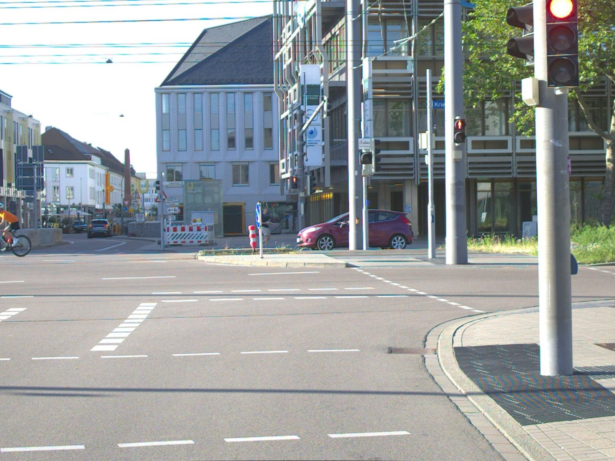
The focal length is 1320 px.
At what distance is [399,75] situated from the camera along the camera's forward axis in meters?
66.2

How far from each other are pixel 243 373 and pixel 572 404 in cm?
327

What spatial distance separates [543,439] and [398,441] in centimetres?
95

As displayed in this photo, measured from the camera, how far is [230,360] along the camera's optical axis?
42.2 feet

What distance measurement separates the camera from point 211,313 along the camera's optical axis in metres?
18.4

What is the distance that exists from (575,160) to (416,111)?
840cm

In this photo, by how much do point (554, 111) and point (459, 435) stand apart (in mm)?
66263

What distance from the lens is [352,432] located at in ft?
28.9

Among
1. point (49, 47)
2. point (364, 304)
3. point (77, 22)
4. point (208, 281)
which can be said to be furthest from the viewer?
point (77, 22)

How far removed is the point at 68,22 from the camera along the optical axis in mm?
36541

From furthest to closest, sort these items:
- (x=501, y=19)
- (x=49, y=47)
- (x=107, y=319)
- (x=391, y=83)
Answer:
1. (x=391, y=83)
2. (x=501, y=19)
3. (x=49, y=47)
4. (x=107, y=319)

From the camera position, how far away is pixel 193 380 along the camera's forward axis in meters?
11.3

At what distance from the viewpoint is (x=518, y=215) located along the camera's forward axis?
249 feet

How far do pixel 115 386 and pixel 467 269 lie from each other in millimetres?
17307

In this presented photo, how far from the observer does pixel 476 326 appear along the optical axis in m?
16.3

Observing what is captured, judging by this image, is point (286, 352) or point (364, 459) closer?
point (364, 459)

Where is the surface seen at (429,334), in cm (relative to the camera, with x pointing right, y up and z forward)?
(143, -120, 1541)

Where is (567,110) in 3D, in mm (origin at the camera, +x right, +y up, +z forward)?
(13348, 6126, 67783)

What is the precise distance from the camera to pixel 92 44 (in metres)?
33.9

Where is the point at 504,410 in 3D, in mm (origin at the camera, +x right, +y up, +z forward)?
(1465, -1327, 9820)

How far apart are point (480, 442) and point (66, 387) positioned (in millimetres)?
3951

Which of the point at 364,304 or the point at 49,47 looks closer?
the point at 364,304

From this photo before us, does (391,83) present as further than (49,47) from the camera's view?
Yes
